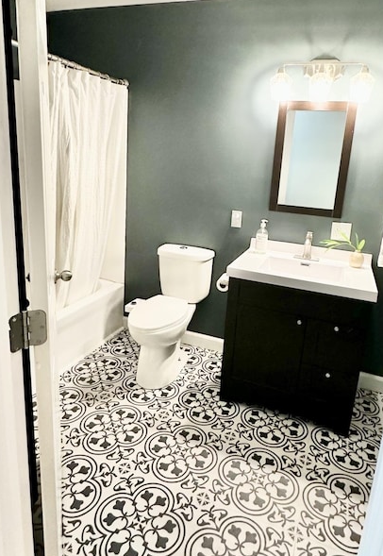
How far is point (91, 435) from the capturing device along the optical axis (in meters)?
1.99

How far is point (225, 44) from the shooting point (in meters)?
2.29

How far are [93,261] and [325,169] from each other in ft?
5.54

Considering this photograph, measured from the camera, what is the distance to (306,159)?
2255 mm

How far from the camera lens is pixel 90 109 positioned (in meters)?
2.37

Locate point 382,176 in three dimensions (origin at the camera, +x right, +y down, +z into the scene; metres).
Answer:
(1.12, -0.60, 2.11)

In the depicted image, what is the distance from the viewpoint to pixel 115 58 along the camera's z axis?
2.60m

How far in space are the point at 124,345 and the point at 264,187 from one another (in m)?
1.56

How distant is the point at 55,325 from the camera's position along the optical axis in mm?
938

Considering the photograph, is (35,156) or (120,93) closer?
(35,156)

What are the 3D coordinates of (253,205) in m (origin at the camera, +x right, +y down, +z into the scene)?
(0.42, -0.49, 2.46)

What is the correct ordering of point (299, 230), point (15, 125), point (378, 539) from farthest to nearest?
point (299, 230) > point (15, 125) > point (378, 539)

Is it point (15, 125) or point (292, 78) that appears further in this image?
point (292, 78)

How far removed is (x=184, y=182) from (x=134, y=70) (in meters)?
0.85

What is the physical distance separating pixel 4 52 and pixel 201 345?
2.42 m

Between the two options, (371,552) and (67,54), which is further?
(67,54)

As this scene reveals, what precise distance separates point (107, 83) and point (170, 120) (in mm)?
460

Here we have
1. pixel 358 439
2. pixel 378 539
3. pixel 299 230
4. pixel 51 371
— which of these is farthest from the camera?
pixel 299 230

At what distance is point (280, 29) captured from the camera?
7.00ft

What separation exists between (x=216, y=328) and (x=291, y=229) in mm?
945

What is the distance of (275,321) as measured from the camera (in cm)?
198

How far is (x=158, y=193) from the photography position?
2.72 m

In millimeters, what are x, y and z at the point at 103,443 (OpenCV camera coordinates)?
(-437, 825, 1938)
